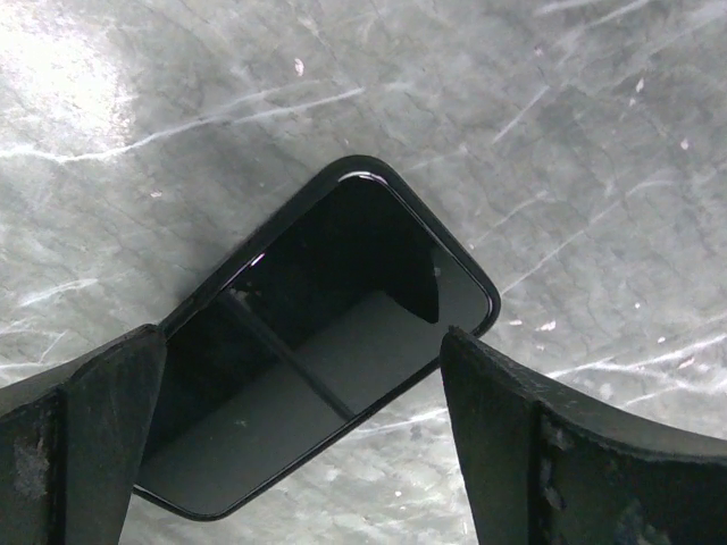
Q1. Depth reading at the point at [496, 278]? Roughly is fine.
A1. It's roughly 171 mm from the lens.

Q2. Range to the point at [299, 172]? Roughly is fine.
A2. 141 mm, roughly.

Q3. The point at [595, 437]: less than 40 mm from camera?
A3. no

Q4. Are the camera and the point at [427, 425] more than 400 mm apart?
A4. no

Q5. I need the actual distance from the point at [504, 369] to the point at [638, 241], not the on-screen one. Roughly is fine.
A5. That's roughly 98 mm.

Q6. Estimate the distance that separates the point at [460, 287] and the point at [299, 172]. Roughly is fine.
A6. My estimate is 62 mm.

Q7. Work out which of the point at [638, 241] and the point at [504, 369] is closer to the camera.
A7. The point at [504, 369].

